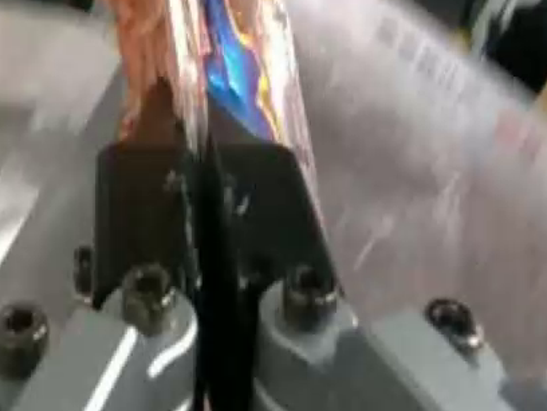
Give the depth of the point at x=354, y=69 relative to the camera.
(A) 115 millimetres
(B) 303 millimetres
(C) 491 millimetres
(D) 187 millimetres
B
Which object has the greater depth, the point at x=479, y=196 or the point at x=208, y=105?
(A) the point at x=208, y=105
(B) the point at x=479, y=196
B
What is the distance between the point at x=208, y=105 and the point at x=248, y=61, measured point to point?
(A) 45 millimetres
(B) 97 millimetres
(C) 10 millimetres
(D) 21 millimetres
D
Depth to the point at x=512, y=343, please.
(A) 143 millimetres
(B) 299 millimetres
B
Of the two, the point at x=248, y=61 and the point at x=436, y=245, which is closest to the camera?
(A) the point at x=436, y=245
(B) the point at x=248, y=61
B
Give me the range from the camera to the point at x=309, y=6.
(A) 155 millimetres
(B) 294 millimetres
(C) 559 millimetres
B
